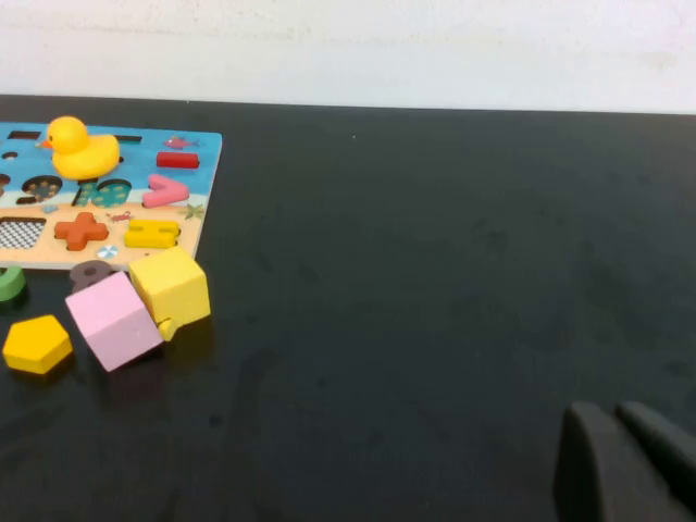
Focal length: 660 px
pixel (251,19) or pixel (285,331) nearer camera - Pixel (285,331)
